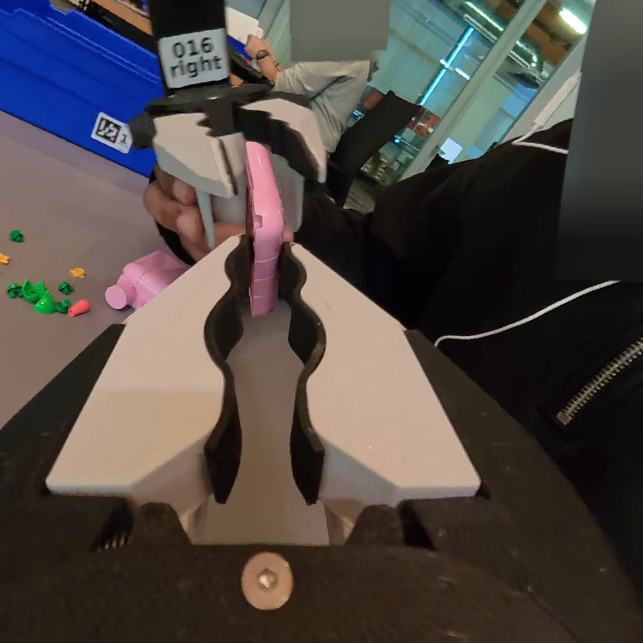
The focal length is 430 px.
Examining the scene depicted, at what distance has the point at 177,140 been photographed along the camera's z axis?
0.17 meters

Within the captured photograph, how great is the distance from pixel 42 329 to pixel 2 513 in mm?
206

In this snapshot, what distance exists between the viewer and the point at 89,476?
2.52 inches

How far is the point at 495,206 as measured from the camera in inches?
13.87

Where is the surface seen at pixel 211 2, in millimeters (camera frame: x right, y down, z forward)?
(-62, -180, 225)

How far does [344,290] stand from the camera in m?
0.11

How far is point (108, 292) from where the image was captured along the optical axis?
27.1 centimetres

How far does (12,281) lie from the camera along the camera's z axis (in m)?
0.24

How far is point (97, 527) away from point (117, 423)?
1.7cm

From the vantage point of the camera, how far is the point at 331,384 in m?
0.08

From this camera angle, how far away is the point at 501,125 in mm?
4706

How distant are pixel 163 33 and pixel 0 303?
0.587ft

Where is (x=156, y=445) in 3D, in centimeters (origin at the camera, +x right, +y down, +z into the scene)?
(-2.7, 2.0, 6.9)

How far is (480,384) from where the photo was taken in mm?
311

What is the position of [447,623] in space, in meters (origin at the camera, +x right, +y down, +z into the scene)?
(0.013, 0.032, 0.052)
